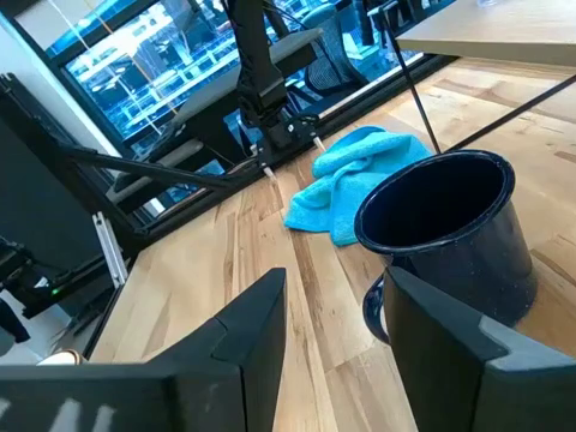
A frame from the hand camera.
As seen in the frame, should the black mug be carried up or down to reach the handle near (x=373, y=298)? down
To sit in the horizontal centre of the image, should the black mug move right or left? left
The teal cloth near (x=373, y=151) doesn't move, so does the black mug have to travel farther from the camera or closer to the camera to get to it? farther
If the robot picked up the teal cloth near (x=373, y=151) and carried it over to the black mug, would it move up or down in the image? down
In the frame, is the teal cloth near (x=373, y=151) left or right of the gripper jaws? right
Looking at the picture, are the fingertips to the right or to the left of the handle? left
Imagine the robot picked up the teal cloth near (x=373, y=151) and placed it at the handle. Would it have moved the object closer to the camera or farther from the camera? closer
